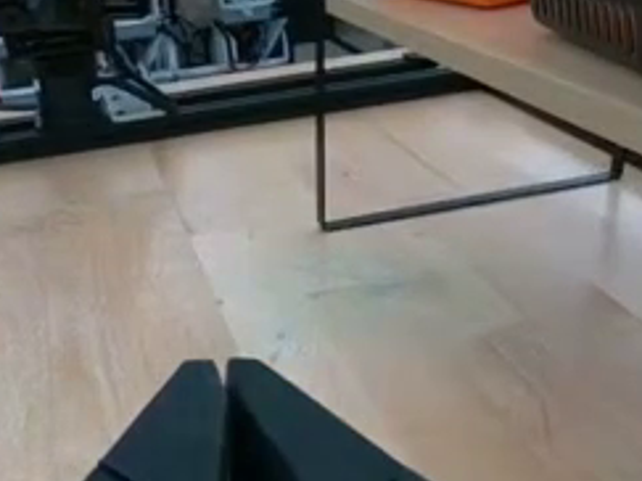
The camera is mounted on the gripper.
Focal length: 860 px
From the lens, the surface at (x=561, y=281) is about 19 inches away.
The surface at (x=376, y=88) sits 31 inches from the camera.
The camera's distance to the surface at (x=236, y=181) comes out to 25 inches.
